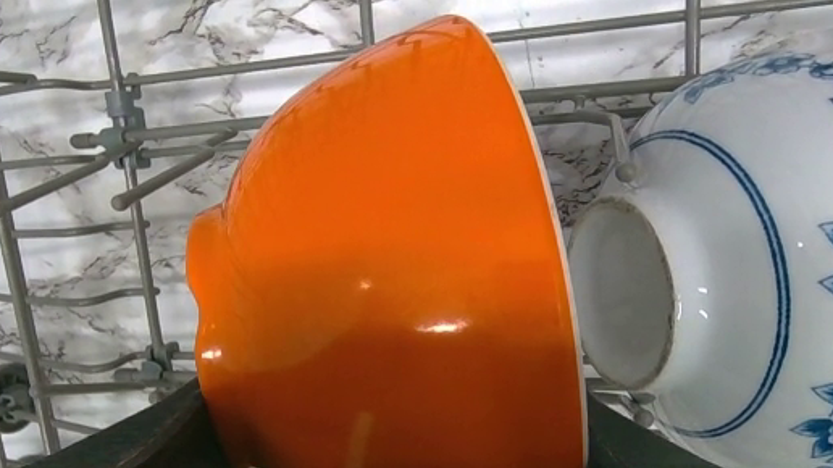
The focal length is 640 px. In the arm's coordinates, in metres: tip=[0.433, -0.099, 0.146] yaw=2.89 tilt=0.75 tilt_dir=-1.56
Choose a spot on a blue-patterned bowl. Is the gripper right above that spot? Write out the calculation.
Blue-patterned bowl: at (803, 250)
Going straight down, the gripper lands at: (391, 368)
Error right in the image ≈ 0.083 m
Error up in the image ≈ 0.031 m
Image right, in the arm's axes = (cos(yaw), sin(yaw)) = (cos(2.89), sin(2.89)) = (-0.969, 0.249)
Image up, in the arm's axes = (-sin(yaw), cos(yaw)) = (-0.249, -0.969)
Move = error right × image right + error up × image up = 0.083 × (-0.969, 0.249) + 0.031 × (-0.249, -0.969) = (-0.088, -0.009) m
Target = tip + move = (0.433, -0.099) + (-0.088, -0.009) = (0.345, -0.108) m
Distance to move = √((-0.088)² + (-0.009)²) = 0.088 m
Lined up (within 0.02 m)? 0.088 ≥ 0.02, so no
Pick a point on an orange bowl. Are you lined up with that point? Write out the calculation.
Orange bowl: at (399, 299)
Going straight down, the gripper lands at: (391, 368)
Error right in the image ≈ 0.015 m
Error up in the image ≈ 0.026 m
Image right, in the arm's axes = (cos(yaw), sin(yaw)) = (cos(2.89), sin(2.89)) = (-0.969, 0.249)
Image up, in the arm's axes = (-sin(yaw), cos(yaw)) = (-0.249, -0.969)
Move = error right × image right + error up × image up = 0.015 × (-0.969, 0.249) + 0.026 × (-0.249, -0.969) = (-0.021, -0.021) m
Target = tip + move = (0.433, -0.099) + (-0.021, -0.021) = (0.412, -0.120) m
Distance to move = √((-0.021)² + (-0.021)²) = 0.030 m
Lined up (within 0.02 m)? 0.030 ≥ 0.02, so no
